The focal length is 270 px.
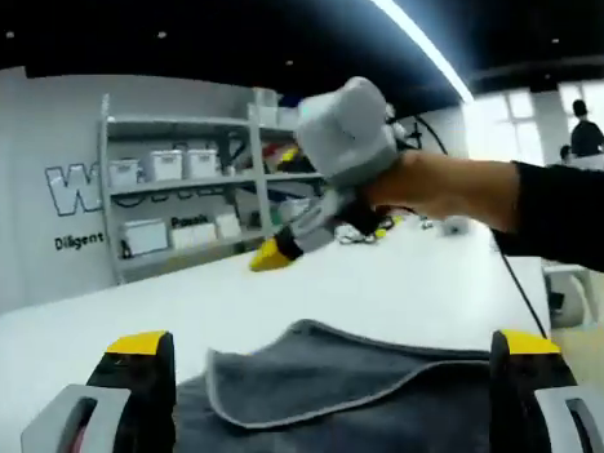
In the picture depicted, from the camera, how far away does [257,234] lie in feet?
8.87

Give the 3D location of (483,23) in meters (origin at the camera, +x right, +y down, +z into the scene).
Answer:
(2.223, -2.566, 2.159)

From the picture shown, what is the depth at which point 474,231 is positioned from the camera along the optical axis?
927 mm

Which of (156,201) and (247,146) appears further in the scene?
(247,146)

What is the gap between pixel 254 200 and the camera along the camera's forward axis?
10.954 ft

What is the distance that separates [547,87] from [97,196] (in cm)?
715.6

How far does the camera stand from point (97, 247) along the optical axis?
2.06 meters

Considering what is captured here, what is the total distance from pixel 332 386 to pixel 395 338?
13.7 centimetres

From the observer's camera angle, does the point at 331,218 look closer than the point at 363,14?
Yes

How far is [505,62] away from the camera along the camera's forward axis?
9.734ft

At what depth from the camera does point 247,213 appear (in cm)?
325.8

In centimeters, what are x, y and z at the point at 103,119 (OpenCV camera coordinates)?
(-155.4, -78.8, 158.2)

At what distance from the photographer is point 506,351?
7.2 centimetres

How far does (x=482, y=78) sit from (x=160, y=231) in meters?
5.22

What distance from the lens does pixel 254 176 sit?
103.55 inches

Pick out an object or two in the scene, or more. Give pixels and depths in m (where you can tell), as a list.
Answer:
- black cable (523, 293)
- white table (105, 319): 0.539 m
- person (583, 138)
- dark grey towel (350, 422): 0.207 m

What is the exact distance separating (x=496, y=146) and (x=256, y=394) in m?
5.76

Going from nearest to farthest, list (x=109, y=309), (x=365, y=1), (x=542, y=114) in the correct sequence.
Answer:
(x=109, y=309)
(x=365, y=1)
(x=542, y=114)
